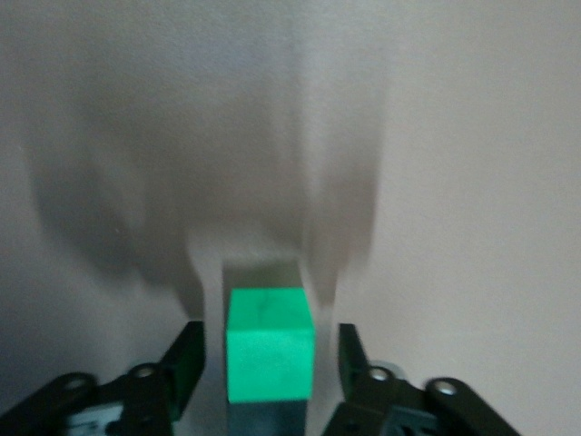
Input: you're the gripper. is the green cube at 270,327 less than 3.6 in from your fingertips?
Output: Yes
